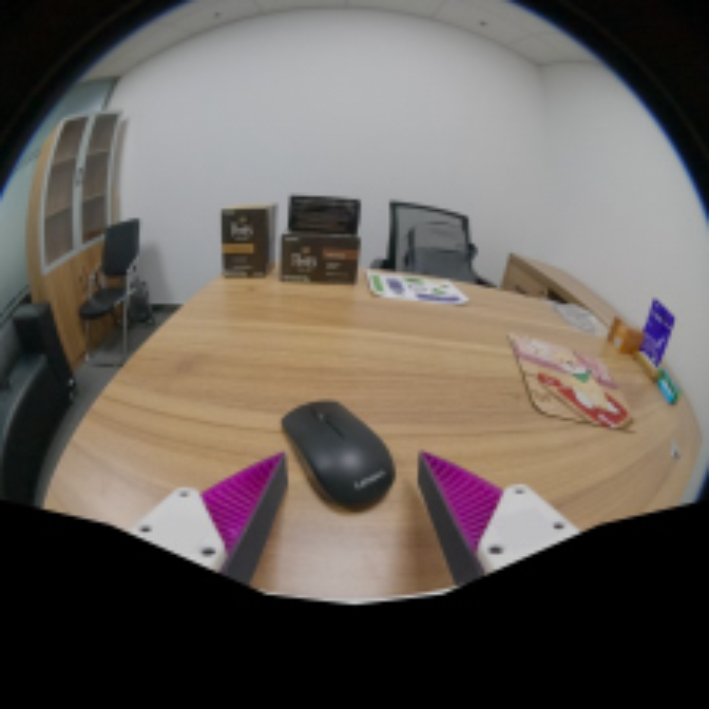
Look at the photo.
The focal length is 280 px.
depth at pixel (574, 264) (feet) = 4
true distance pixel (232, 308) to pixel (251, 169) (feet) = 5
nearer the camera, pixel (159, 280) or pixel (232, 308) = pixel (232, 308)
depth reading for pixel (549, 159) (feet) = 4
